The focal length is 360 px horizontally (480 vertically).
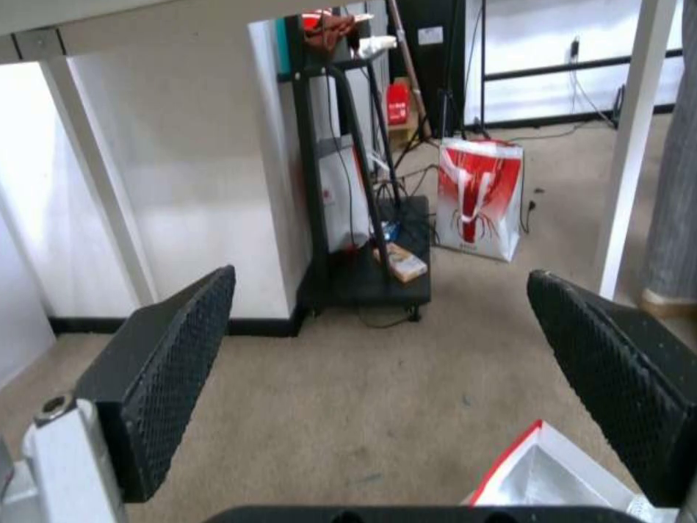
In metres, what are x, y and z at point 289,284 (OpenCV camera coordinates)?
(-0.182, 0.053, 1.100)

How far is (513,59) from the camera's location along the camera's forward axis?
8.485ft

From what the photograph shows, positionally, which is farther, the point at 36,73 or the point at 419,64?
the point at 419,64

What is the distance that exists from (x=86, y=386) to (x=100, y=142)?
1.135m

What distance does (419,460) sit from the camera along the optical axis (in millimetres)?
742

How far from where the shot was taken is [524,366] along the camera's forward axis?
2.954 ft

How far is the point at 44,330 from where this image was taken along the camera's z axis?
1231 millimetres

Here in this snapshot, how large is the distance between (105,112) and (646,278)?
5.036 feet

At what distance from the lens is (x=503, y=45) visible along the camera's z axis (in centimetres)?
256.7

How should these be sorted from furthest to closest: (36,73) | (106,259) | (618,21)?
(618,21), (106,259), (36,73)

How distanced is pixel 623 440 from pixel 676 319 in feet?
3.899

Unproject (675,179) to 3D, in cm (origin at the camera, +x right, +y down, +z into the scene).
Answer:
(79.7, -15.0, 85.8)

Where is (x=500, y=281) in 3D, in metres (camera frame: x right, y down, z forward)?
(0.511, 0.051, 1.196)

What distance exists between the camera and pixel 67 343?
123.8 cm

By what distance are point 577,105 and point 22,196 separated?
10.416 feet

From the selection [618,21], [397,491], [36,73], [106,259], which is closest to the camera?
[397,491]

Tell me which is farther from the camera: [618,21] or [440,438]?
[618,21]

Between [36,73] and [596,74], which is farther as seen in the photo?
[596,74]

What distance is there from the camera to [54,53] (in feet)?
2.584

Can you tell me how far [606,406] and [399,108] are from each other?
2.467 metres

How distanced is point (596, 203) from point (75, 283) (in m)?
2.082

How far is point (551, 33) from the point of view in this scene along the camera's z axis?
2.485m

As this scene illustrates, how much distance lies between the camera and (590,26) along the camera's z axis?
2.430 metres
